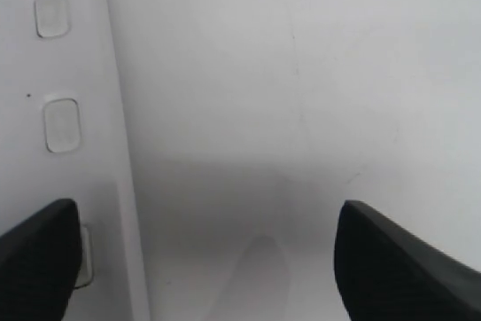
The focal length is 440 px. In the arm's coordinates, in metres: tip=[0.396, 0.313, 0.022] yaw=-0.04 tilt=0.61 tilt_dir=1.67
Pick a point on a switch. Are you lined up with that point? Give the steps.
Switch: pixel (84, 256)
Where the gripper would land if it went straight down: (214, 249)
Offset right in the picture ~ -0.030 m
Offset up in the picture ~ -0.001 m
Picture right, in the arm's axes = (cos(yaw), sin(yaw)) = (cos(-0.04), sin(-0.04)) = (0.999, -0.040)
Picture up, in the arm's axes = (-sin(yaw), cos(yaw)) = (0.040, 0.999)
Move = offset right * picture right + offset up * picture up = -0.030 * (0.999, -0.040) + (-0.001) * (0.040, 0.999) = (-0.030, 0.000) m
New position = tip + move = (0.396, 0.313) + (-0.030, 0.000) = (0.366, 0.313) m
Distance to move = sqrt((-0.030)**2 + 0.000**2) = 0.030 m
Lined up (within 0.02 m)? 0.030 >= 0.02, so no
